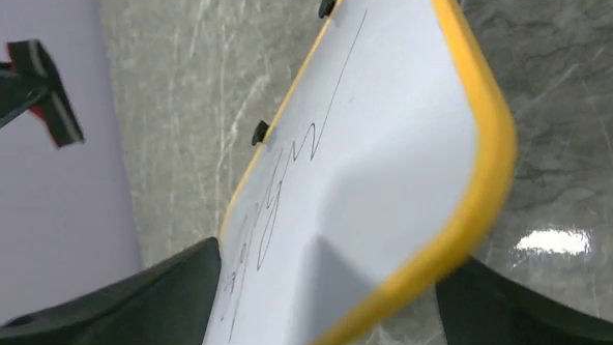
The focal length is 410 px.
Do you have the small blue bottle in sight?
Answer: Nope.
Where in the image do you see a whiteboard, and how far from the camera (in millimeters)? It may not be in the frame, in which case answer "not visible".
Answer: [361, 171], 139 millimeters
